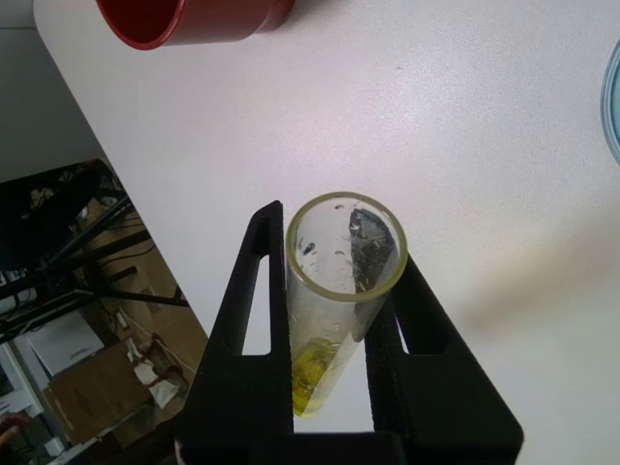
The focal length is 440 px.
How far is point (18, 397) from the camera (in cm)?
250.4
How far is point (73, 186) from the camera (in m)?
1.875
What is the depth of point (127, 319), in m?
2.525
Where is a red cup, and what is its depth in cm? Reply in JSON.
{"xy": [157, 18], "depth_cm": 25.1}
